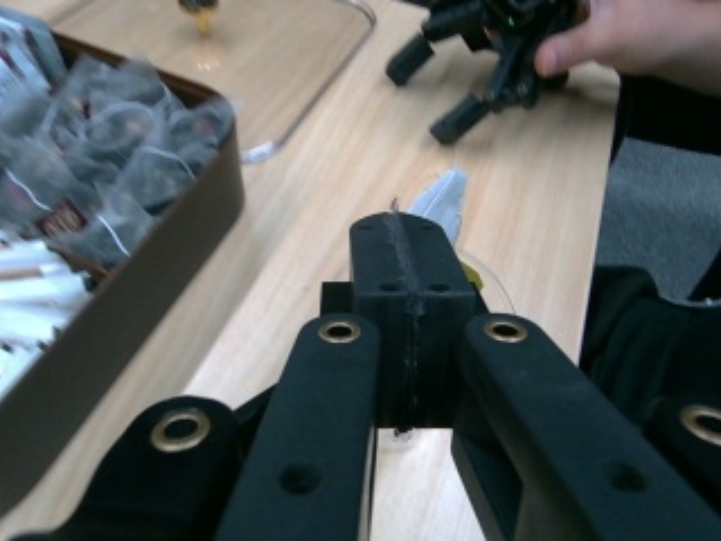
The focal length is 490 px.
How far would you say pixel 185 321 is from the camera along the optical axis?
0.886ft

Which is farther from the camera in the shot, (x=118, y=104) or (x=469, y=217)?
(x=469, y=217)

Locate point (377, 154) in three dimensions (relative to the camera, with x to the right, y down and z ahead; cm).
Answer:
(1.2, -8.5, 36.0)

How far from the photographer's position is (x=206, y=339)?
266mm

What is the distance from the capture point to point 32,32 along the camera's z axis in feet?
0.94

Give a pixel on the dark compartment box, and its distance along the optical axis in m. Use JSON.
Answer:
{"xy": [113, 323], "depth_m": 0.225}

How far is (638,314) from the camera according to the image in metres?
0.38

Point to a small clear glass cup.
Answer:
(485, 278)

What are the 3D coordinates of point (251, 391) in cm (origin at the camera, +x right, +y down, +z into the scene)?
(-5.6, 6.2, 25.1)

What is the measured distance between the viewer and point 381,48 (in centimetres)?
43.9

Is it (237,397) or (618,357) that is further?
(618,357)

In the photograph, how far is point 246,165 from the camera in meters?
0.34

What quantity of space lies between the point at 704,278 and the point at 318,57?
0.45 metres

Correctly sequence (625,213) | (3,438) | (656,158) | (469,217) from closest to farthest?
(3,438) < (469,217) < (625,213) < (656,158)

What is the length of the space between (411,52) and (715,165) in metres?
1.37

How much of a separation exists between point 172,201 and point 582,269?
0.25 m

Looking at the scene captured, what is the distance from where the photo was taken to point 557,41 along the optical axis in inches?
12.66

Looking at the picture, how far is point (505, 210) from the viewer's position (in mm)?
341

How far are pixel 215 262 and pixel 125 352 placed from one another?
74 mm

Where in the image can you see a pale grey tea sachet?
(442, 201)
